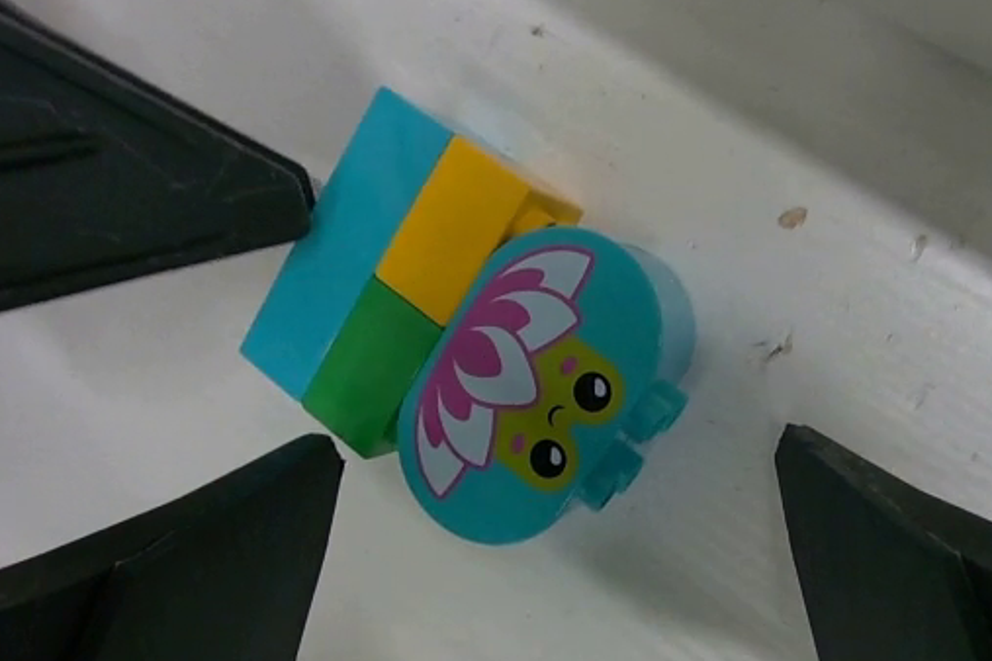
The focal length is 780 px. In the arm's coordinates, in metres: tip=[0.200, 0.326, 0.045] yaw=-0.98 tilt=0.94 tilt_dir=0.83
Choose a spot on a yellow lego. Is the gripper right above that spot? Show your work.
Yellow lego: pixel (476, 204)
Spot straight below the gripper: (555, 447)
Error right in the image ~ -0.011 m
Error up in the image ~ 0.046 m
Image right, in the arm's axes = (cos(yaw), sin(yaw)) = (cos(-0.98), sin(-0.98)) = (0.557, -0.830)
Image up, in the arm's axes = (-sin(yaw), cos(yaw)) = (0.830, 0.557)
Move = error right * image right + error up * image up = -0.011 * (0.557, -0.830) + 0.046 * (0.830, 0.557) = (0.032, 0.035) m
Target = tip + move = (0.200, 0.326) + (0.032, 0.035) = (0.232, 0.361) m
Distance to move = sqrt(0.032**2 + 0.035**2) = 0.047 m
Lined up (within 0.02 m)? 0.047 >= 0.02, so no
